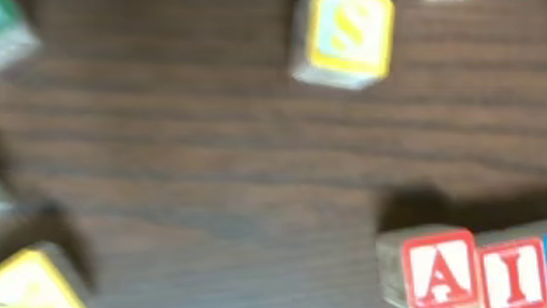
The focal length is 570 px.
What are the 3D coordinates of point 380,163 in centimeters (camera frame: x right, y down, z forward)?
(4.6, 0.4, 24.3)

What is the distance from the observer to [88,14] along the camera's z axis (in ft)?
0.742

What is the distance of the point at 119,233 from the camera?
0.223 metres

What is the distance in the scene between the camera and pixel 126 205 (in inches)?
8.81

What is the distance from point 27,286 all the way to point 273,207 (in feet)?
0.316

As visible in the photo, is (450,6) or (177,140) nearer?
(177,140)

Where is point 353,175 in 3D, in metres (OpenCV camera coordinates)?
(0.034, 0.009, 0.240)

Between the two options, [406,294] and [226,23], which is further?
[226,23]

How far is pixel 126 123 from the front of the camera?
8.89 inches

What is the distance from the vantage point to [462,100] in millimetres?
251

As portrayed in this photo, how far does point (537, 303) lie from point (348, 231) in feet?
0.266

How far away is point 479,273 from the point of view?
0.216m

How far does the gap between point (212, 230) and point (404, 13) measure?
0.406 feet

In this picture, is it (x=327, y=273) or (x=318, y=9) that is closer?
(x=318, y=9)

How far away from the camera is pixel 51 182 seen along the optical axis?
220 mm

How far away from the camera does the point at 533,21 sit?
26.0 centimetres

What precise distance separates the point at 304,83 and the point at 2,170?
0.122m

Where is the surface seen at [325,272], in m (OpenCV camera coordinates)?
(0.022, 0.050, 0.236)

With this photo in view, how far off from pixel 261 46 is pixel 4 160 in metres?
0.108

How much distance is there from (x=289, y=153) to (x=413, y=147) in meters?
0.055

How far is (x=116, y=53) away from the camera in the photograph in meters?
0.227
